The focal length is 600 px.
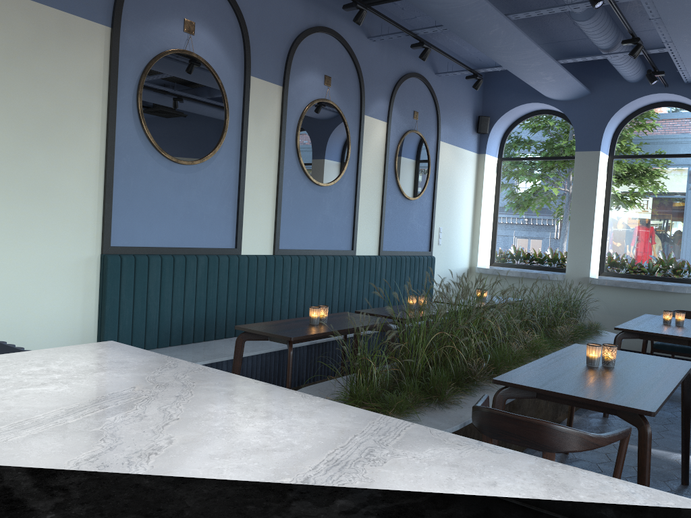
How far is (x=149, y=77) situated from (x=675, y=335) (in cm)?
444

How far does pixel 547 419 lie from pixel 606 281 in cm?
385

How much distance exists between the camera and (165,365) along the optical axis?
130 centimetres

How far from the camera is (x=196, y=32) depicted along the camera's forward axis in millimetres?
4602

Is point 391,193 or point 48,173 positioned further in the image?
point 391,193

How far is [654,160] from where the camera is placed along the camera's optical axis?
26.3ft

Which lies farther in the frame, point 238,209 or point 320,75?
point 320,75

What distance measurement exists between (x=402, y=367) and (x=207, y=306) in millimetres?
1909

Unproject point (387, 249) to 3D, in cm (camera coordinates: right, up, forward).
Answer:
(50, 12, 709)

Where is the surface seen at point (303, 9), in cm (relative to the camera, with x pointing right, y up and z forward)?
(-39, 233, 558)

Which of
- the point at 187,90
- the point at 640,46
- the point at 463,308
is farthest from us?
the point at 640,46

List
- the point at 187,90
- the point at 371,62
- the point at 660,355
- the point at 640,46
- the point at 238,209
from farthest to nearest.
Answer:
the point at 660,355, the point at 371,62, the point at 640,46, the point at 238,209, the point at 187,90

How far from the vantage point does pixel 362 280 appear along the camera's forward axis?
6.57 meters

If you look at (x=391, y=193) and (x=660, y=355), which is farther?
(x=660, y=355)

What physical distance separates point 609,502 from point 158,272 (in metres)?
4.04

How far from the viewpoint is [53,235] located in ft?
12.5

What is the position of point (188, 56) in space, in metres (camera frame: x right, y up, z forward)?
(-1.19, 1.54, 4.55)

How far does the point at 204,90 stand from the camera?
15.4 feet

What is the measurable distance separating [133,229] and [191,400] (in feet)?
11.5

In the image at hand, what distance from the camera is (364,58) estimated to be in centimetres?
641

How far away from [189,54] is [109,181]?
1.20 meters

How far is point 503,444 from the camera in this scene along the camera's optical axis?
367 centimetres

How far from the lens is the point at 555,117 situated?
879 cm
